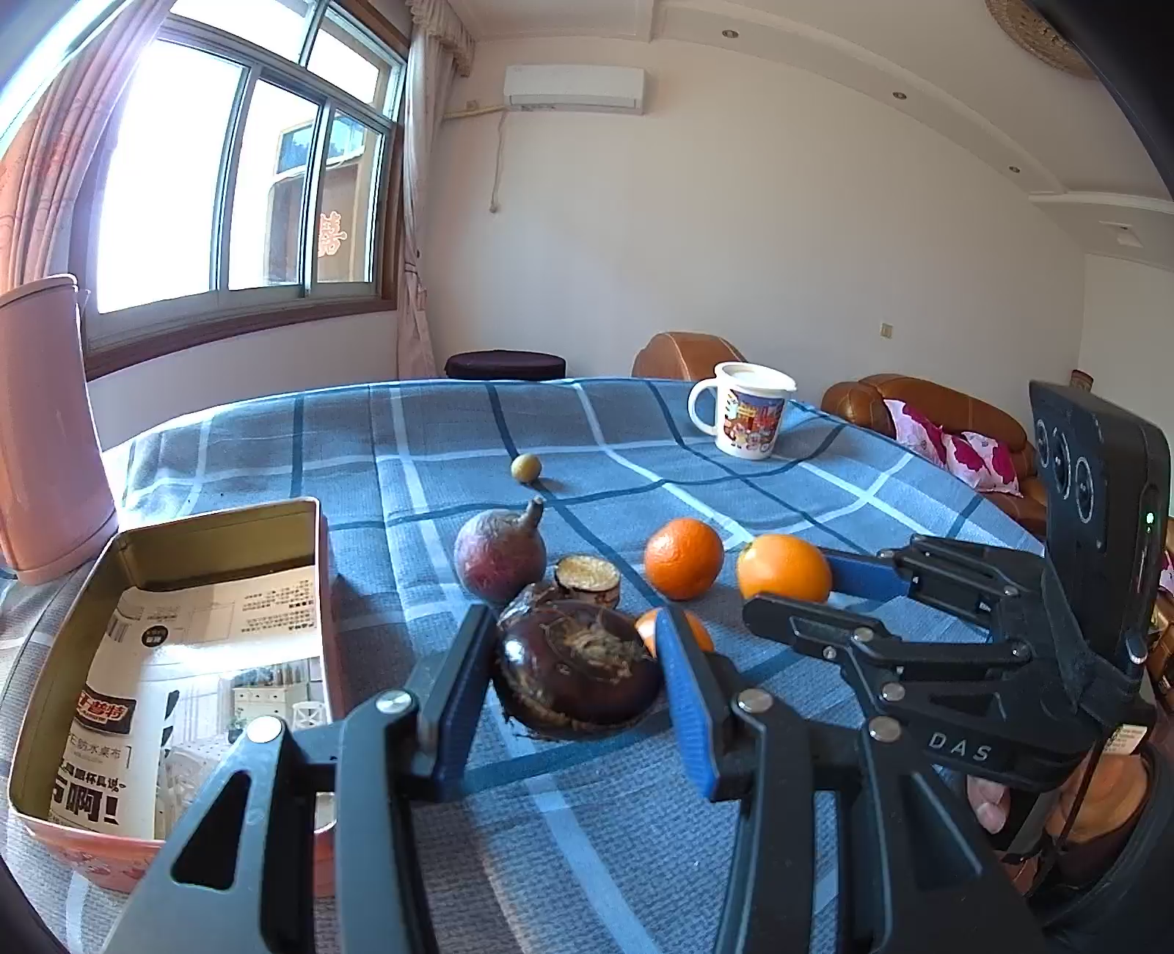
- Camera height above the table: 155 millimetres
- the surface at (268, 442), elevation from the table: 30 millimetres
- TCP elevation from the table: 67 millimetres
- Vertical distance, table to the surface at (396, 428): 27 millimetres
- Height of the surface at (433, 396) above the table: 49 millimetres
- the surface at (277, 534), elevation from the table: 27 millimetres
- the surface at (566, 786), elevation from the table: 0 millimetres
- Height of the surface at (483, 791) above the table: 0 millimetres
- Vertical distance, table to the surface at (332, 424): 36 millimetres
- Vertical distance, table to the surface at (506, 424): 23 millimetres
